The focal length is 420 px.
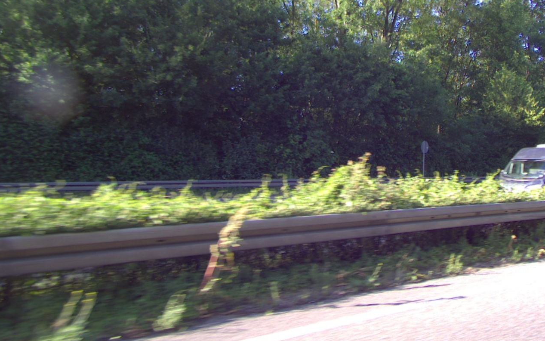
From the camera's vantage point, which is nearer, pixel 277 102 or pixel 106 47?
pixel 106 47

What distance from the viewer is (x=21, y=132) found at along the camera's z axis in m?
18.5

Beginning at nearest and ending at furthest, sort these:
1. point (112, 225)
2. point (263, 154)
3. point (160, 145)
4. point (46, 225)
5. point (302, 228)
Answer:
point (46, 225)
point (112, 225)
point (302, 228)
point (160, 145)
point (263, 154)

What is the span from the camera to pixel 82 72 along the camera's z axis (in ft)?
65.9

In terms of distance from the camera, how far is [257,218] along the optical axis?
459 cm

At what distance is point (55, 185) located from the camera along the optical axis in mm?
17273

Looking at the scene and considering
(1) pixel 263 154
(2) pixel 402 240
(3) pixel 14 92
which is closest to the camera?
(2) pixel 402 240

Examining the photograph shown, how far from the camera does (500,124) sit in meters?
31.0

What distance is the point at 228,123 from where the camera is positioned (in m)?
22.8

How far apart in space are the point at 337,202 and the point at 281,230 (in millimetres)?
1099

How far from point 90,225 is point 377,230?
10.7ft

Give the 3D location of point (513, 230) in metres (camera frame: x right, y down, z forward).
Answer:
(4.16, 1.01, 6.89)

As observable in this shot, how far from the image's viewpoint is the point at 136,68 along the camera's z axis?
65.4ft

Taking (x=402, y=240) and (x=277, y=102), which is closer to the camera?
(x=402, y=240)

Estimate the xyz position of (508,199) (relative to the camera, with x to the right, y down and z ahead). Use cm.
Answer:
(382, 46, 645)

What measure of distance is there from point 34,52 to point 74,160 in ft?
14.6

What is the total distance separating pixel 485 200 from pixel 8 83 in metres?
19.2

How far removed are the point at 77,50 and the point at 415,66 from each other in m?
19.8

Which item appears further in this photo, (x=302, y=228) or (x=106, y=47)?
(x=106, y=47)

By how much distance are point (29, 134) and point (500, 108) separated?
30.0 m

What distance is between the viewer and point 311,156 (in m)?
24.4

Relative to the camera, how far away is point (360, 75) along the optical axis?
24.5 m

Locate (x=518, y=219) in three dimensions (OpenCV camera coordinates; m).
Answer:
(4.41, 0.86, 7.13)
